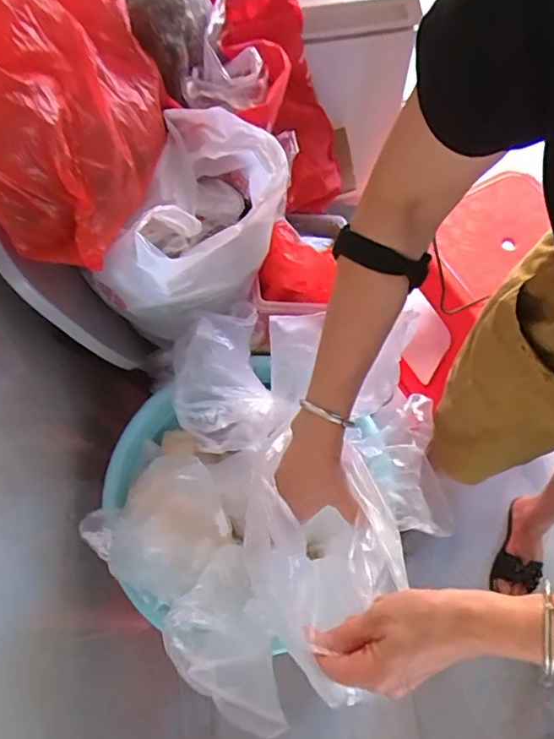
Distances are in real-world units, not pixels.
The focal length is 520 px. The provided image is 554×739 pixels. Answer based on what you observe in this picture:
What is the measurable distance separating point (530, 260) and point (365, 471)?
0.278 meters

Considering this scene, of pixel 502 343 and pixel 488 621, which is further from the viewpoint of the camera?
pixel 502 343

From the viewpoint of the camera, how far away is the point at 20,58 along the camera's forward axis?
0.446 metres

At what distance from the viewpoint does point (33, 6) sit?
1.494ft

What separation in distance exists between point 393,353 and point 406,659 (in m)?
0.288

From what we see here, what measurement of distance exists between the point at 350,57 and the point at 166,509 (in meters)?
0.686

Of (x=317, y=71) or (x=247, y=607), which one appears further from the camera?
(x=317, y=71)

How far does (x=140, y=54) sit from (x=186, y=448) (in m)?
0.473

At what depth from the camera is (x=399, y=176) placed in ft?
1.223

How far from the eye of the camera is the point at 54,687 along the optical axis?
0.971 m

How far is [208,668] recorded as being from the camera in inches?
19.19

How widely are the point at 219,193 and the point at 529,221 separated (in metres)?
0.608

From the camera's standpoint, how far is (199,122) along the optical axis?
58.1cm

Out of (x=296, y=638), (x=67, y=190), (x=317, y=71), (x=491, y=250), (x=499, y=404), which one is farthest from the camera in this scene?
(x=491, y=250)

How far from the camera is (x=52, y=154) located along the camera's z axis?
0.474 meters

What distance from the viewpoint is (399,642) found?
0.356 metres

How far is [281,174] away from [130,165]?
15.9 centimetres

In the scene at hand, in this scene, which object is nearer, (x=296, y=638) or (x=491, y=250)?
(x=296, y=638)

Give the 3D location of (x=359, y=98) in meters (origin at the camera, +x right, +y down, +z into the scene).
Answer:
(0.135, -0.442, 0.834)

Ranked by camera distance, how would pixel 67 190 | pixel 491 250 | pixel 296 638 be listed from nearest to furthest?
1. pixel 296 638
2. pixel 67 190
3. pixel 491 250

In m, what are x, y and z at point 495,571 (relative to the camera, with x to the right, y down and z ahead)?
(0.468, 0.431, 1.124)

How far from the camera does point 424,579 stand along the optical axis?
4.228ft

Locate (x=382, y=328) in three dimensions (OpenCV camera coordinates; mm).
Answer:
(91, -35, 446)
